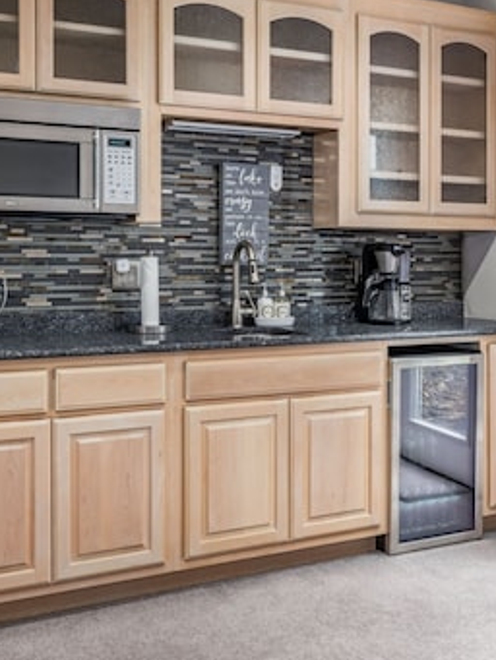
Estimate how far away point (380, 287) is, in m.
3.660
